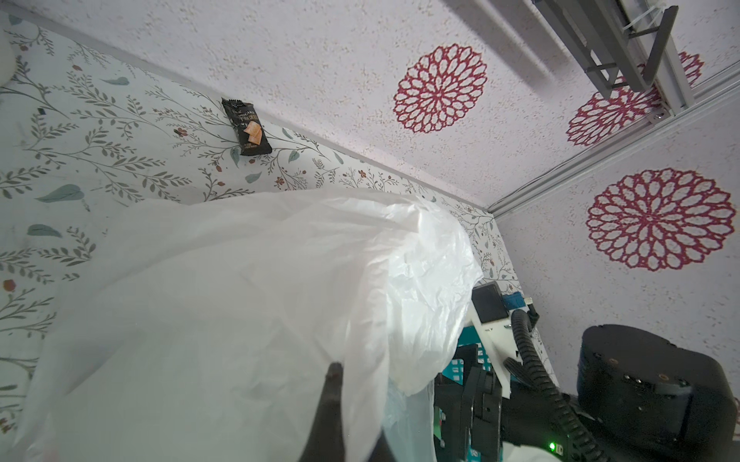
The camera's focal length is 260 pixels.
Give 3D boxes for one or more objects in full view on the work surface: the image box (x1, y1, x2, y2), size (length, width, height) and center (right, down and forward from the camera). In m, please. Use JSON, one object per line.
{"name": "black snack packet", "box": [222, 99, 272, 156], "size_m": [0.082, 0.045, 0.034], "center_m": [-0.188, -0.147, 0.382]}

